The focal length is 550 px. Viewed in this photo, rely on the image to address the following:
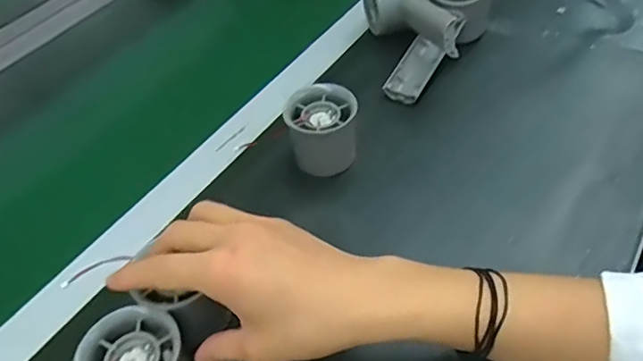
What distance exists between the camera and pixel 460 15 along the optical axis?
1.685 ft

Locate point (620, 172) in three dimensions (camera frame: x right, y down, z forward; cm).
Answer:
(23.9, -0.6, 43.6)

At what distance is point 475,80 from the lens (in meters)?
0.503

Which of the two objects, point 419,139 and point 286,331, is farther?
point 419,139

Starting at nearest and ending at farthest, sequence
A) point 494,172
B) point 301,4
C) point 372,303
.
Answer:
point 372,303
point 494,172
point 301,4

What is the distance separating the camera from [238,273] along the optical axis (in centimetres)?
26.4

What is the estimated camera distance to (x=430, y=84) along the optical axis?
49.7cm

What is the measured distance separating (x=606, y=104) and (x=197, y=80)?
2.078 ft

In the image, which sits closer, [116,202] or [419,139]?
[419,139]

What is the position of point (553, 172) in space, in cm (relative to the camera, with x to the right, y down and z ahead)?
(18.8, -0.6, 44.3)

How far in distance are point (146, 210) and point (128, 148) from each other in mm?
480

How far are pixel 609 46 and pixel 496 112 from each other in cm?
15.1

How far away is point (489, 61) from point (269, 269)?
362mm

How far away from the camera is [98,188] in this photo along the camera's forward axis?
0.839 metres

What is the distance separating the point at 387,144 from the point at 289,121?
0.098 m

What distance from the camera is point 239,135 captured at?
0.477 metres

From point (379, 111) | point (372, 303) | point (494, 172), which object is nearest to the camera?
point (372, 303)

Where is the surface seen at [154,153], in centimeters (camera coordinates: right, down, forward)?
(-27.2, -4.4, 88.6)

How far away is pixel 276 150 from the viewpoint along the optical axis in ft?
1.457

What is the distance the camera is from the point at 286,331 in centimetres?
26.6

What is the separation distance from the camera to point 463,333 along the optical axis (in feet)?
0.871

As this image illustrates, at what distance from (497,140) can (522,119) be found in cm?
3.6

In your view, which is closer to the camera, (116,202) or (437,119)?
(437,119)
